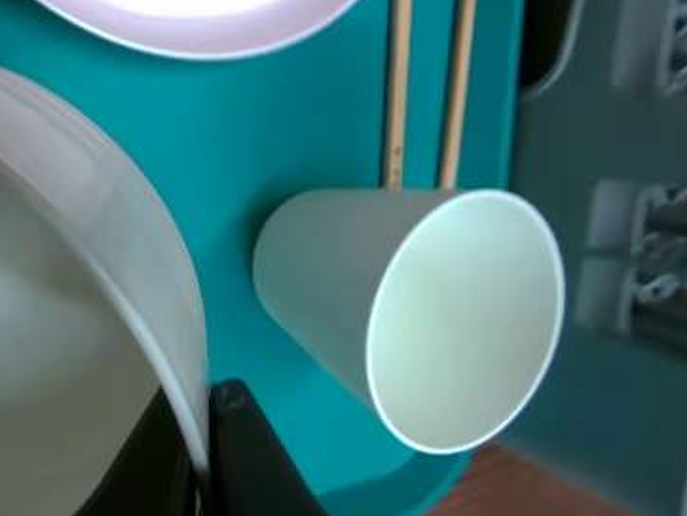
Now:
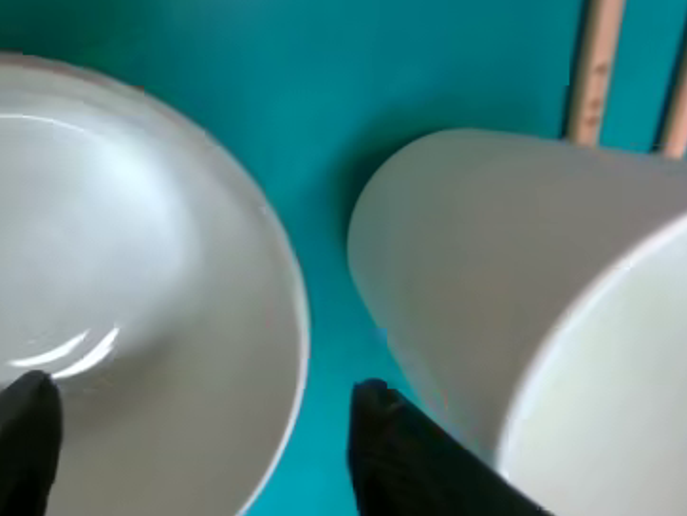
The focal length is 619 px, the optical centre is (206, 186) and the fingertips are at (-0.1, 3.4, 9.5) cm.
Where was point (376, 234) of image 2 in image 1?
[277, 255]
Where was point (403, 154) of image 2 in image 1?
[284, 207]
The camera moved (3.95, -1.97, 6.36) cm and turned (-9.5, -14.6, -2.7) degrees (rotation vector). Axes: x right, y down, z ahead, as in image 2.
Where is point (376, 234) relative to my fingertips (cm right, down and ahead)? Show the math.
In image 1: (277, 255)
Lens distortion: small
Without the rotation = (277, 255) rotated by (9.5, 14.6, 2.7) degrees = (444, 160)
Disparity in y = 160 - 234 = -74 px
Pixels from centre = 160 - 186 = -26 px
Depth = (focal length * move down - pixels from centre * move ahead) / disparity = (619 * (-1.97) - (-26) * 6.36) / (-74) = (-1219.43 - (-165.36)) / (-74) = -1054.07 / (-74) = 14.2 cm
Right of the camera = (x - centre x) * depth / focal length = (376 - 206) * 14.2 / 619 = 3.9 cm
Down from the camera = (y - centre y) * depth / focal length = (234 - 186) * 14.2 / 619 = 1.1 cm
Offset = (right, down, depth) - fingertips = (3.9, 1.1, 14.2) - (-0.1, 3.4, 9.5) = (4.0, -2.3, 4.7) cm
Between the fingers? no
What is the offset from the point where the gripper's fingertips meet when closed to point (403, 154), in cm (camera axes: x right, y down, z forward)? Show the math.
In image 1: (284, 207)
Lens distortion: small
Without the rotation = (284, 207) rotated by (9.5, 14.6, 2.7) degrees = (456, 109)
Disparity in x = 456 - 403 = 53 px
Pixels from centre = 456 - 206 = 250 px
Depth = (focal length * move right - pixels from centre * move ahead) / disparity = (619 * 3.95 - 250 * 6.36) / 53 = (2445.05 - 1590) / 53 = 855.05 / 53 = 16.1 cm
Right of the camera = (x - centre x) * depth / focal length = (403 - 206) * 16.1 / 619 = 5.1 cm
Down from the camera = (y - centre y) * depth / focal length = (154 - 186) * 16.1 / 619 = -0.8 cm
Offset = (right, down, depth) - fingertips = (5.1, -0.8, 16.1) - (-0.1, 3.4, 9.5) = (5.2, -4.2, 6.6) cm
Between the fingers? no
